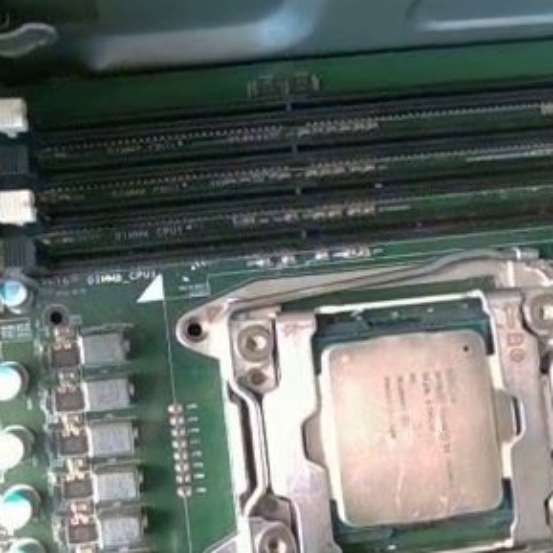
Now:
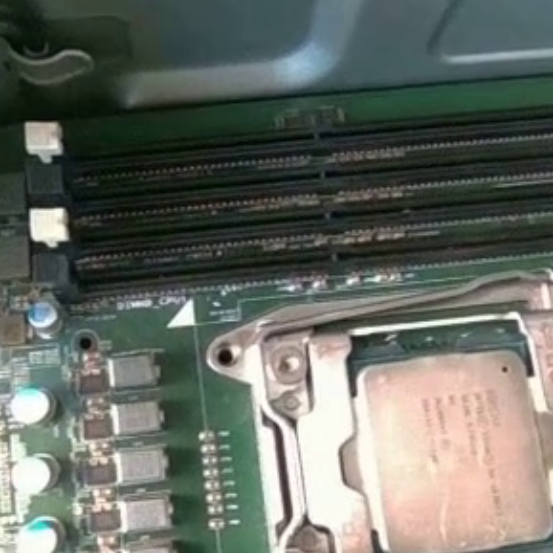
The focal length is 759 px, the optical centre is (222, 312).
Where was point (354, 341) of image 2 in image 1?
[320, 319]
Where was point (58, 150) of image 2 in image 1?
[23, 127]
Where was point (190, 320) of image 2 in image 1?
[159, 295]
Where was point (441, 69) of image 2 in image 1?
[420, 35]
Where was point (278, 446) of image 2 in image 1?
[244, 421]
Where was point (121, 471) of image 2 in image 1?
[92, 444]
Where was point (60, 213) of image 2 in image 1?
[26, 195]
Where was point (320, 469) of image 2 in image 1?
[283, 443]
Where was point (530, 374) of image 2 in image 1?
[490, 352]
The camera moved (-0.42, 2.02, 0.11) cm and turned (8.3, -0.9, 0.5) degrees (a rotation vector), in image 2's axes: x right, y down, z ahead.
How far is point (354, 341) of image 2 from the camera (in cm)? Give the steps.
Match in image 1: (320, 319)
Lens distortion: small
Corrected for the turn = (320, 319) rotated by (-8.3, 0.9, -0.5) degrees = (334, 429)
Disparity in y = 429 - 341 = 88 px
Pixels from centre = 429 - 312 = 117 px
Depth = (focal length * move down - pixels from centre * move ahead) / disparity = (759 * 2.02 - 117 * 0.11) / 88 = (1533.18 - 12.87) / 88 = 1520.31 / 88 = 17.3 cm
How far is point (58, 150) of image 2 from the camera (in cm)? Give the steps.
Match in image 1: (23, 127)
Lens distortion: small
Corrected for the turn = (23, 127) rotated by (-8.3, 0.9, -0.5) degrees = (39, 242)
Disparity in y = 242 - 150 = 92 px
Pixels from centre = 242 - 312 = -70 px
Depth = (focal length * move down - pixels from centre * move ahead) / disparity = (759 * 2.02 - (-70) * 0.11) / 92 = (1533.18 - (-7.7)) / 92 = 1540.88 / 92 = 16.7 cm
